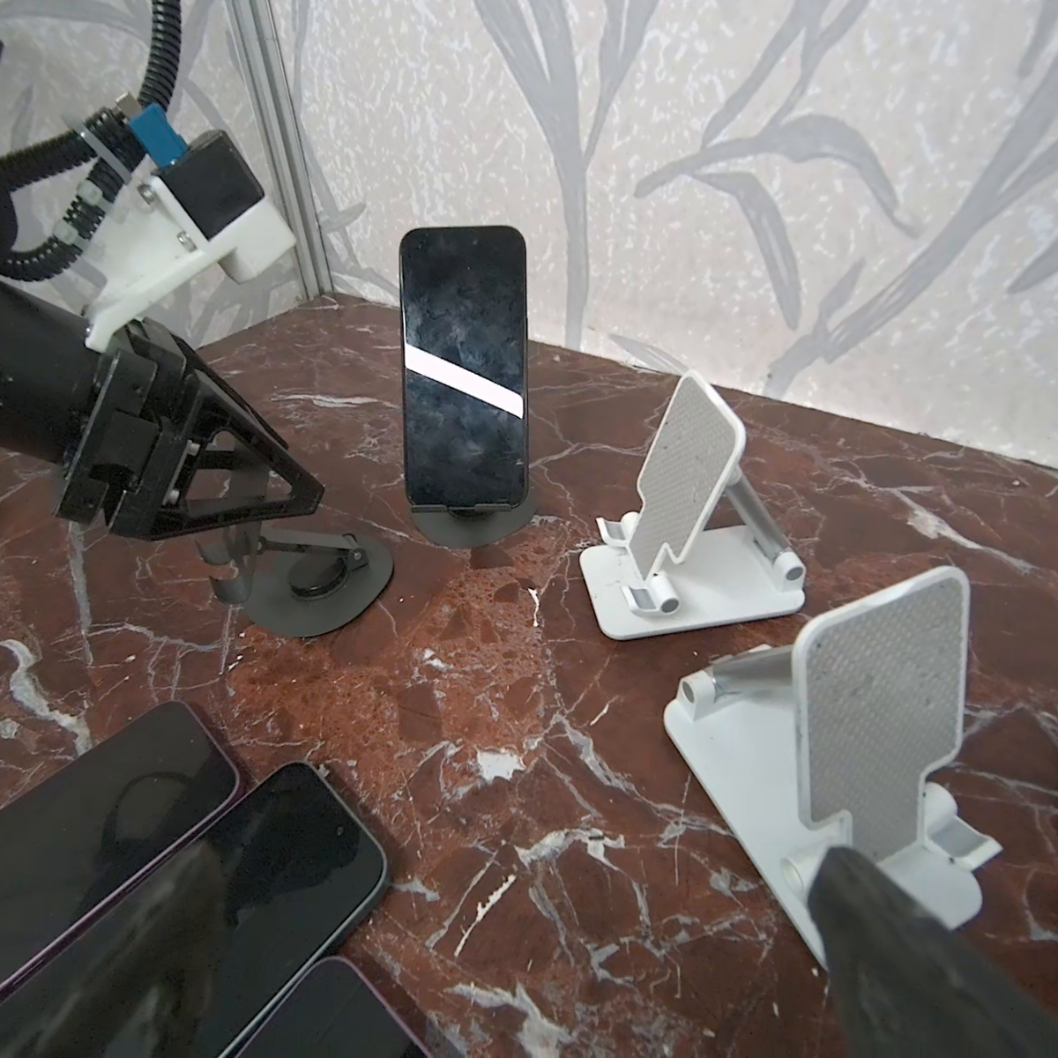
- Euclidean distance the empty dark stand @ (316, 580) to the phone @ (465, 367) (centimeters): 14
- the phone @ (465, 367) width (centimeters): 7
